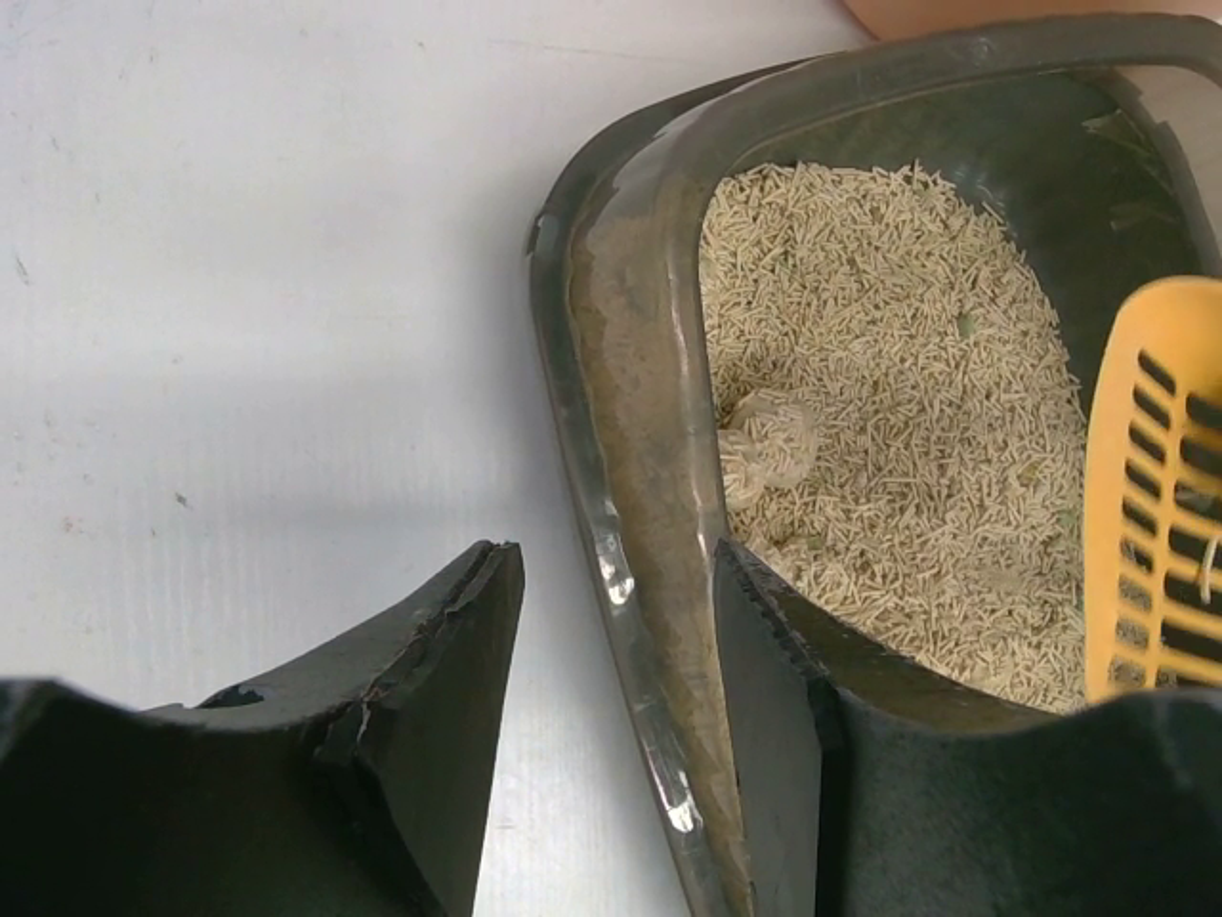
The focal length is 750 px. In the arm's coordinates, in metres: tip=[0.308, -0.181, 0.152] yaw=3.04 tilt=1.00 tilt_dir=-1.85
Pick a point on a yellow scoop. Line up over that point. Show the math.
Yellow scoop: at (1152, 520)
Spot straight below the gripper: (520, 546)
Offset right in the picture ≈ 0.115 m
Offset up in the picture ≈ 0.008 m
Picture right, in the arm's axes = (cos(yaw), sin(yaw)) = (cos(3.04), sin(3.04)) = (-0.995, 0.101)
Picture up, in the arm's axes = (-sin(yaw), cos(yaw)) = (-0.101, -0.995)
Move = offset right × picture right + offset up × picture up = 0.115 × (-0.995, 0.101) + 0.008 × (-0.101, -0.995) = (-0.115, 0.004) m
New position = tip + move = (0.308, -0.181) + (-0.115, 0.004) = (0.193, -0.177) m
Distance to move = √((-0.115)² + 0.004²) = 0.115 m
Lined up before moving (within 0.02 m)? 0.115 ≥ 0.02, so no
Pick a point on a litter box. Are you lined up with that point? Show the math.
Litter box: at (1075, 125)
Spot straight below the gripper: (520, 546)
Offset right in the picture ≈ 0.204 m
Offset up in the picture ≈ 0.162 m
Picture right, in the arm's axes = (cos(yaw), sin(yaw)) = (cos(3.04), sin(3.04)) = (-0.995, 0.101)
Picture up, in the arm's axes = (-sin(yaw), cos(yaw)) = (-0.101, -0.995)
Move = offset right × picture right + offset up × picture up = 0.204 × (-0.995, 0.101) + 0.162 × (-0.101, -0.995) = (-0.219, -0.141) m
New position = tip + move = (0.308, -0.181) + (-0.219, -0.141) = (0.089, -0.322) m
Distance to move = √((-0.219)² + (-0.141)²) = 0.260 m
Lined up (within 0.02 m)? 0.260 ≥ 0.02, so no
